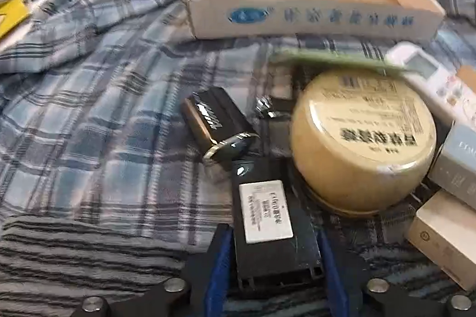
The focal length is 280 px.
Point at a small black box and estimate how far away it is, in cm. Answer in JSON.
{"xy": [277, 249], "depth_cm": 10.4}
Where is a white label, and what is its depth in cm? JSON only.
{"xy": [264, 208], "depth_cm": 11.6}
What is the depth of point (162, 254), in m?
0.117
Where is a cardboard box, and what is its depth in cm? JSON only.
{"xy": [455, 237], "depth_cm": 10.7}
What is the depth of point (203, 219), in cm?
13.9
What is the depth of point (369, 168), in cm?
10.6
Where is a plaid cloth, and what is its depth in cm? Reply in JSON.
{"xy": [67, 123], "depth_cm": 16.9}
